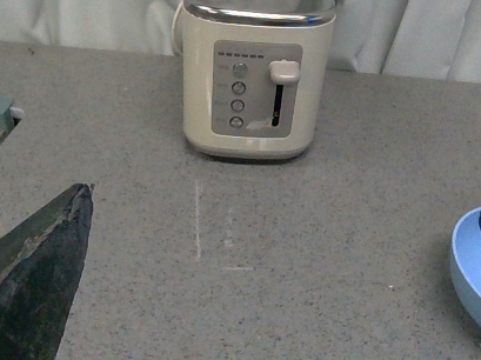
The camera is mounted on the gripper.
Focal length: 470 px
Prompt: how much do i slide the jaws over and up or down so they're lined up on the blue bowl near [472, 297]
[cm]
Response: right 16.3 cm, down 22.2 cm

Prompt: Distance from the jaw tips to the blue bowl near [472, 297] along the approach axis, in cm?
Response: ~15.2 cm

